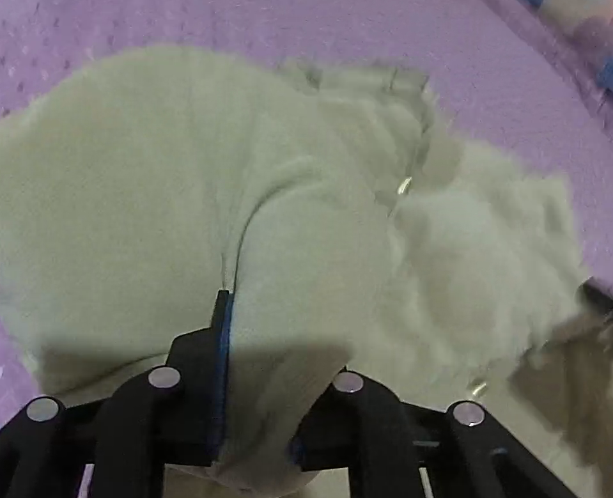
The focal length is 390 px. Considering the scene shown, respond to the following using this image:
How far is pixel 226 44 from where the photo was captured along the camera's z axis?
0.486 meters

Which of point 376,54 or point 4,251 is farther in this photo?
point 376,54

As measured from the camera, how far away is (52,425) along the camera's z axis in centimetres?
6.1

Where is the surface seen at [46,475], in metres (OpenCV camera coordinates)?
(-0.044, 0.043, 0.051)

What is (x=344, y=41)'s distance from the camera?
563mm

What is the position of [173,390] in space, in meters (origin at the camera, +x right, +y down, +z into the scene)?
(-0.027, 0.030, 0.076)

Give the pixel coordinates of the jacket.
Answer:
[192,185]

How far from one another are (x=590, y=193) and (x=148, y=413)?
0.727 meters

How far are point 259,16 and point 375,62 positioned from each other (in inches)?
7.83

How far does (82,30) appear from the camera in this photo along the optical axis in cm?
43.7

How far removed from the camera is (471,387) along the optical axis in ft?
0.934

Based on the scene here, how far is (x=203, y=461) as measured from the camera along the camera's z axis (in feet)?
0.226

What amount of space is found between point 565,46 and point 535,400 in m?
0.967

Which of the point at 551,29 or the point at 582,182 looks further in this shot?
the point at 551,29

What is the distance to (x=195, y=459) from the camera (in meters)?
0.068

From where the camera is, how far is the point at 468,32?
0.733 m

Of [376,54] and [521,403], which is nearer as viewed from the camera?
[521,403]

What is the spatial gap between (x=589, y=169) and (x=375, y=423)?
2.476 feet
